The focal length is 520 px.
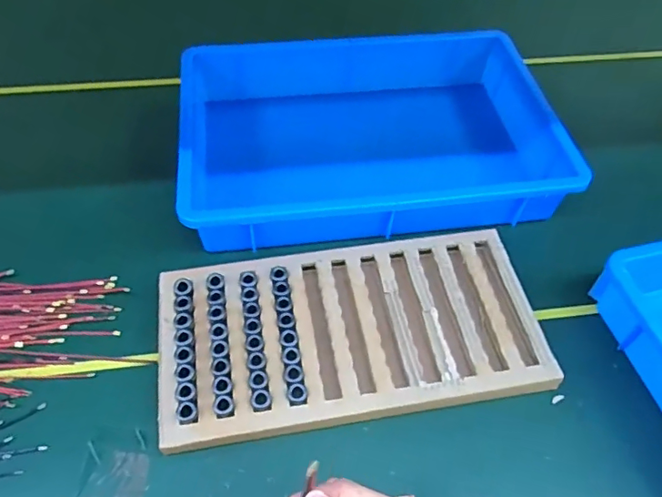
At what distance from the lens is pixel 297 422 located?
1.449 feet

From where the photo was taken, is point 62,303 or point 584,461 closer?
point 584,461

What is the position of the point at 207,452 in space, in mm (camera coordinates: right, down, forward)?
(-104, 172, 435)

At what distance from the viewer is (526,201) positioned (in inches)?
21.86

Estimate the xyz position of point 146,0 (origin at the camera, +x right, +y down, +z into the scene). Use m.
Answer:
(-0.377, -0.508, 1.055)

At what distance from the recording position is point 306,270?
533 millimetres

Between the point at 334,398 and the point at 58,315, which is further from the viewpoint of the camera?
the point at 58,315

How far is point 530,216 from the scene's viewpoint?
0.582m

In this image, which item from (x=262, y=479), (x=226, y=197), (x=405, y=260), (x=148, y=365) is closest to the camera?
(x=262, y=479)

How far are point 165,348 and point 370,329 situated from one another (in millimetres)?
189

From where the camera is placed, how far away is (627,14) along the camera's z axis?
3.287 ft

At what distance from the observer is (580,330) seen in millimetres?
523

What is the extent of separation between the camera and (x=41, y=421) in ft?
1.482

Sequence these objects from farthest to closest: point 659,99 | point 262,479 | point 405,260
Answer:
1. point 659,99
2. point 405,260
3. point 262,479

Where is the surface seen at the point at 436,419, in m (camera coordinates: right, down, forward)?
(0.093, 0.150, 0.454)

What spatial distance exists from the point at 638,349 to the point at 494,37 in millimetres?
426

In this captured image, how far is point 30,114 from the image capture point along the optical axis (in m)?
0.679

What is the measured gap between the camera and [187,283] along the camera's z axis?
0.503 metres

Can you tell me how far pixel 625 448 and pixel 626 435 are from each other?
0.45 inches

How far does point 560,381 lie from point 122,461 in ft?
1.299

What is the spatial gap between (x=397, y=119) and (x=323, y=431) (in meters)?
0.448

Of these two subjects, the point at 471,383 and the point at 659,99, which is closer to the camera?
the point at 471,383

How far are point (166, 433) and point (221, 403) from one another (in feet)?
0.162
